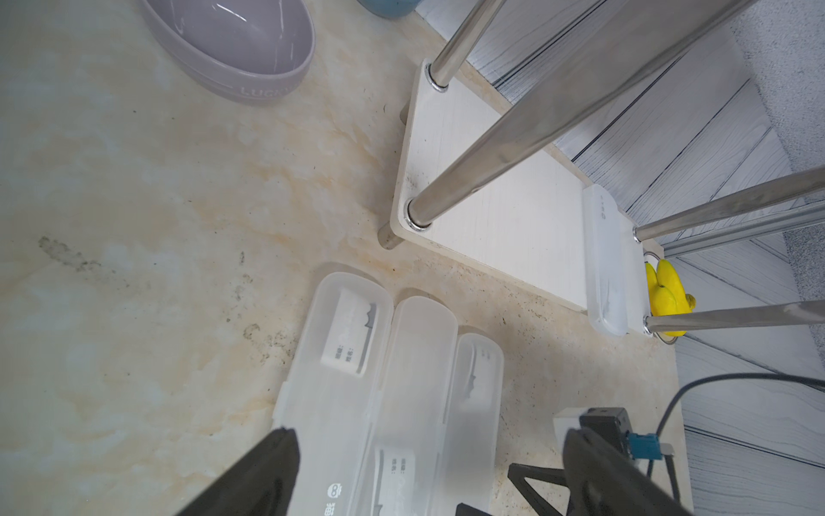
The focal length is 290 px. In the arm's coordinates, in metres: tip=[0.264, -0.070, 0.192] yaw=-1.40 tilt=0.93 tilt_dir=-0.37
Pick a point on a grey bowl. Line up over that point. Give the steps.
Grey bowl: at (242, 45)
Where the gripper would land: (300, 394)
Error right in the picture ≈ -0.083 m
Error up in the picture ≈ 0.270 m
Picture right, in the arm's axes = (cos(yaw), sin(yaw)) = (cos(-1.40), sin(-1.40)) = (0.170, -0.985)
Picture up, in the arm's axes = (-sin(yaw), cos(yaw)) = (0.985, 0.170)
Move = error right × picture right + error up × picture up = -0.083 × (0.170, -0.985) + 0.270 × (0.985, 0.170) = (0.252, 0.128) m
Goal = tip + move = (0.264, -0.070) + (0.252, 0.128) = (0.516, 0.058) m
Distance to move = √(0.252² + 0.128²) = 0.283 m
Lined up before moving (within 0.02 m)? 0.283 ≥ 0.02, so no
